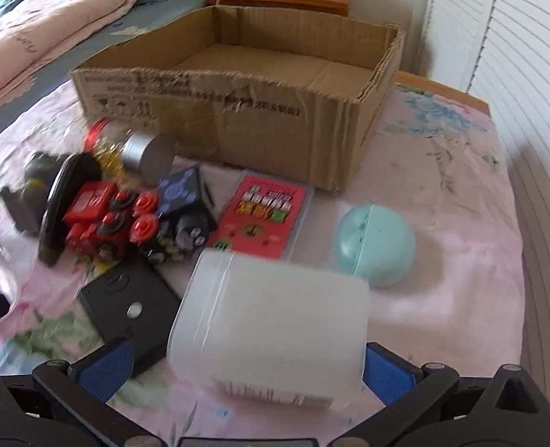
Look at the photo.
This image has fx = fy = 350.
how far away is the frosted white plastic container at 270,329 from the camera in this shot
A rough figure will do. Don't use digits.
One hundred thirty-four millimetres.
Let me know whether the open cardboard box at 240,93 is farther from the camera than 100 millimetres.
Yes.
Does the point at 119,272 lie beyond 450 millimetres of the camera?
No.
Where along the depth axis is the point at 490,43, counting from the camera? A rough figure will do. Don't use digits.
Five hundred sixty millimetres.
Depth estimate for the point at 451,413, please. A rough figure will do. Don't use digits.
Seventy-six millimetres.
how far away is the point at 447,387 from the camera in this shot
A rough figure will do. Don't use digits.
Seventy-four millimetres.
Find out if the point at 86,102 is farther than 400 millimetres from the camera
No.
